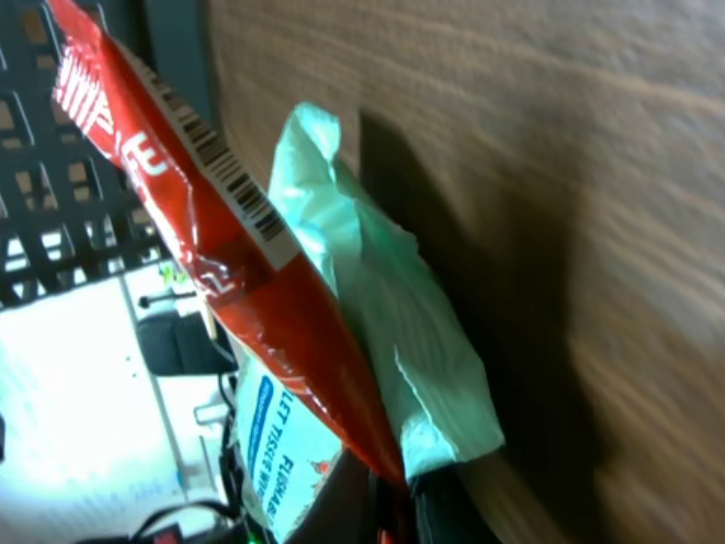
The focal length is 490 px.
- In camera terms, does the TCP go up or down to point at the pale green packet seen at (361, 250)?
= up
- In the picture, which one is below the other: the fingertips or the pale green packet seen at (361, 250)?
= the fingertips
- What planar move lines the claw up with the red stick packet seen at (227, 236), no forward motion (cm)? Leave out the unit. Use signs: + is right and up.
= (-2.3, 4.7)
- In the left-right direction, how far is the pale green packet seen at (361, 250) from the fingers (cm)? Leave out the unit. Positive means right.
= -0.6
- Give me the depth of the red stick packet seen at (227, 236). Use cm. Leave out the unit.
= 6.8
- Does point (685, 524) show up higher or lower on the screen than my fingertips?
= lower
